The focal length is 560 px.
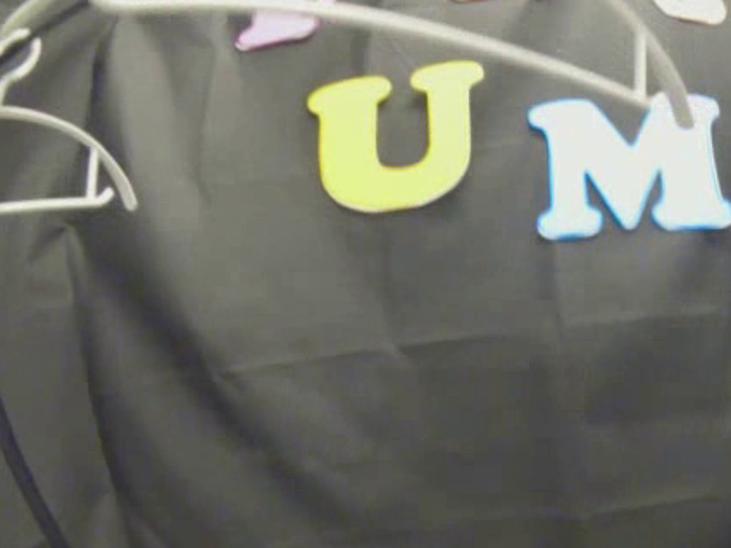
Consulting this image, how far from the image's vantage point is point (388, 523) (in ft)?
3.278

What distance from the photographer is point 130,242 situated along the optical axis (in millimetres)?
1083

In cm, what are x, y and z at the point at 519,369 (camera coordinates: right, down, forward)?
(28.1, 19.8, 96.4)

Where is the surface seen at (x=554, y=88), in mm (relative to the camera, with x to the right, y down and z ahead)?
(323, -423, 985)

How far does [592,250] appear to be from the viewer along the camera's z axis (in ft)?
3.113

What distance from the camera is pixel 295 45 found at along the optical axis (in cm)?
108.2

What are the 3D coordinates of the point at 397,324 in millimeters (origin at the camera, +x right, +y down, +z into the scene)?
(60, 106, 1020)

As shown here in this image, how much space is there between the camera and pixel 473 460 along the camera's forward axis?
971 mm

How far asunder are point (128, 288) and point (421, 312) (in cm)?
61.6

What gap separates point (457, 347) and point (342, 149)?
490 millimetres

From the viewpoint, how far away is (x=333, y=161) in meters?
1.069

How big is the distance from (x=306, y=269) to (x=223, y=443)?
422 millimetres

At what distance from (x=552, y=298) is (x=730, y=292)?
14.33 inches

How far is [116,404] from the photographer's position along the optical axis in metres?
1.066

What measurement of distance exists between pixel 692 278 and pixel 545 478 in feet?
1.741

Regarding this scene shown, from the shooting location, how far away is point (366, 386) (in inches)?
40.32

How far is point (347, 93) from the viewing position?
1.064m

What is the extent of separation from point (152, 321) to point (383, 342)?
0.490m
